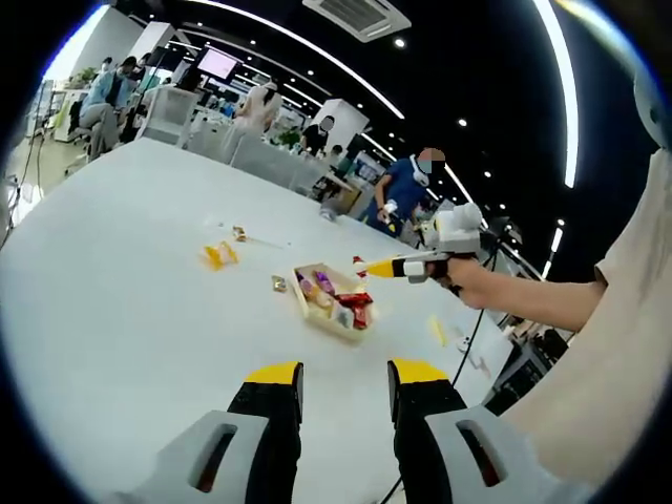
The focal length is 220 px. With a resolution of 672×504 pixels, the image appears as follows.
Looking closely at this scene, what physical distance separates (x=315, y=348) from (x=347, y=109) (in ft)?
18.014

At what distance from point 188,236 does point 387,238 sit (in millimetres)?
1307

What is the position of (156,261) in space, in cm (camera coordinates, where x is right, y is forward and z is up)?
(-30.0, 26.9, -0.6)

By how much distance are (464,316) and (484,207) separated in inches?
201.94

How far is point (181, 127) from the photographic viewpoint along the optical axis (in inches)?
48.68

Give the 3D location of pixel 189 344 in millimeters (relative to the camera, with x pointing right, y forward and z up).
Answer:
(-189, 213, -107)

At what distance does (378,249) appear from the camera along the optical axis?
1.120m

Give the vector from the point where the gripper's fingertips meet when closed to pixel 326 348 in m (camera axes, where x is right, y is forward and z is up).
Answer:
(-0.024, 0.233, -0.103)

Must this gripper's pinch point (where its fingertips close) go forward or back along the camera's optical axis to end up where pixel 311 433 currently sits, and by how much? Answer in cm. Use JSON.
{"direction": "forward", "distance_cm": 8.4}

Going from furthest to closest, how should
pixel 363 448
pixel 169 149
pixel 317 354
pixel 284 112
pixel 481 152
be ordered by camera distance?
pixel 284 112, pixel 481 152, pixel 169 149, pixel 317 354, pixel 363 448

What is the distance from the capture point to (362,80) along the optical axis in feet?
9.642

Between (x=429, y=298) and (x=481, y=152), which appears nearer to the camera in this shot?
(x=429, y=298)

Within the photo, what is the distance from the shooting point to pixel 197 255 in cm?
34.8

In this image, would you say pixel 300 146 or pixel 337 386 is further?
pixel 300 146

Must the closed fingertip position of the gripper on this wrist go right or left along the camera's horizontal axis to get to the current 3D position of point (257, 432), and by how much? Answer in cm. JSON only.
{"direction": "left", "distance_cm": 2.3}

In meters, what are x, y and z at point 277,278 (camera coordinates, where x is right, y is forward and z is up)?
(-0.130, 0.439, -0.042)

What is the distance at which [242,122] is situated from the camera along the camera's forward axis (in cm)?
150.4

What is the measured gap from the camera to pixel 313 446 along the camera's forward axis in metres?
0.192

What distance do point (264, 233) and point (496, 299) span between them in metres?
0.544

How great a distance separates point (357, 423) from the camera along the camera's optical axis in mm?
252

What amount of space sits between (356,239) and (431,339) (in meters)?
0.574

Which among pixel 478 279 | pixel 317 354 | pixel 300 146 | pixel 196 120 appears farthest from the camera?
pixel 300 146

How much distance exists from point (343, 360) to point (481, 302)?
24.4cm

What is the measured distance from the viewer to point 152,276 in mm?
244

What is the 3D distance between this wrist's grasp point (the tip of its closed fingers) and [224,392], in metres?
0.181

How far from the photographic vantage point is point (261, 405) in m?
0.065

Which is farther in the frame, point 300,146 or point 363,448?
point 300,146
